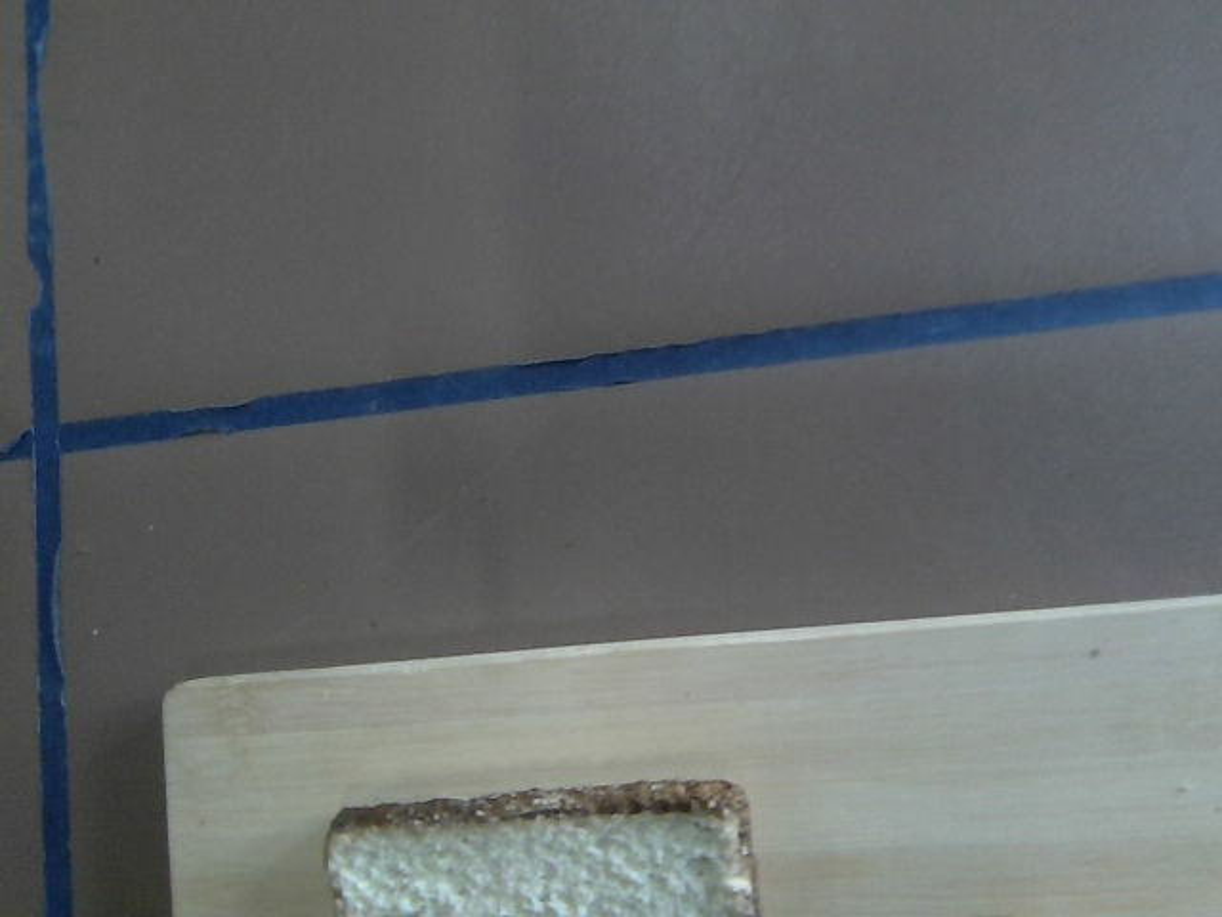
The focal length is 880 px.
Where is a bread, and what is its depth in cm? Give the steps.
Location: (631, 849)
Edges: (327, 849), (749, 849)
Span in pixels = 749 - 327 = 422 px
Physical span ≈ 10.9 cm
Distance from the camera = focal length × physical span / span in pixels = 880 × 10.9 / 422 = 22.7 cm
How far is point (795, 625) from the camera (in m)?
0.245
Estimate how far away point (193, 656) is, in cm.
27.5
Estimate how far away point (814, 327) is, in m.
0.252
